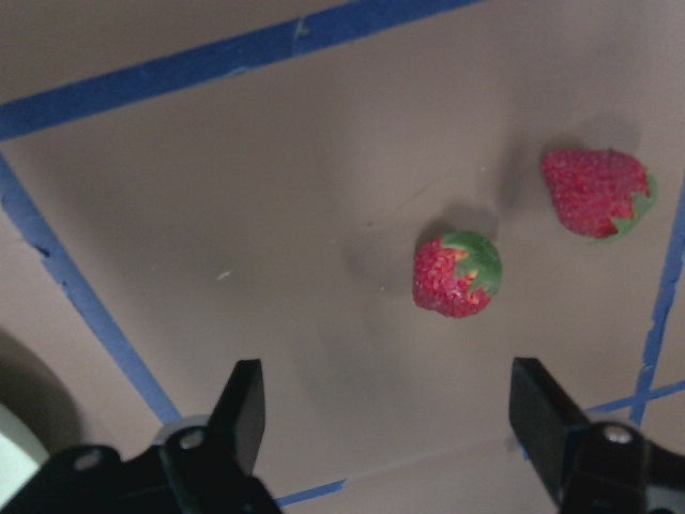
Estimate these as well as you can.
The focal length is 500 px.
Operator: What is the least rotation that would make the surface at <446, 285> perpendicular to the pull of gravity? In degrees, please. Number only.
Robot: 38
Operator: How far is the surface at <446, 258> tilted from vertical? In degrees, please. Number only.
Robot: 30
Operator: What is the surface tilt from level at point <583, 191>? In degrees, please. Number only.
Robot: 54
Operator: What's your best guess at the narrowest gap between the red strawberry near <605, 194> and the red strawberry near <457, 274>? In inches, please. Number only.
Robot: 1.0
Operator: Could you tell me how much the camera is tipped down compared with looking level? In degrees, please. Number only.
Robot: 53
